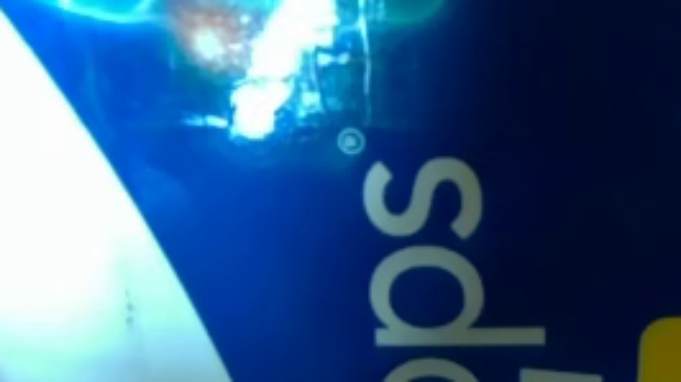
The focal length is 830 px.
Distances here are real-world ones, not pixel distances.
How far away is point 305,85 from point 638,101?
0.068 ft

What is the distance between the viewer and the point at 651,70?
0.157ft

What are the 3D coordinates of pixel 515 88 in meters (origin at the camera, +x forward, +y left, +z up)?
(0.050, -0.011, 0.006)

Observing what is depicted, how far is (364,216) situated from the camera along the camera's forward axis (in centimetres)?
5.6

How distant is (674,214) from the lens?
0.05 m

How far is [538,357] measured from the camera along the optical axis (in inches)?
2.29

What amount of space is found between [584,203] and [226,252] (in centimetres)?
2.5

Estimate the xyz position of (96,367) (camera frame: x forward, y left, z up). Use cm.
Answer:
(6.6, 1.7, -1.3)

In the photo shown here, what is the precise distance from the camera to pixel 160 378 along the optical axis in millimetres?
66

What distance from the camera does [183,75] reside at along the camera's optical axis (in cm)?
5.5

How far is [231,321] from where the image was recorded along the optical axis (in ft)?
0.20

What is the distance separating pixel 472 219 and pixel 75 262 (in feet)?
0.09

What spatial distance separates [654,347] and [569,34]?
23 millimetres

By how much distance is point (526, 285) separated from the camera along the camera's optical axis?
56 mm

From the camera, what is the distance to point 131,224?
0.06 m

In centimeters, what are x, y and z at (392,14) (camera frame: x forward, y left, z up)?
(5.0, -0.3, 1.1)
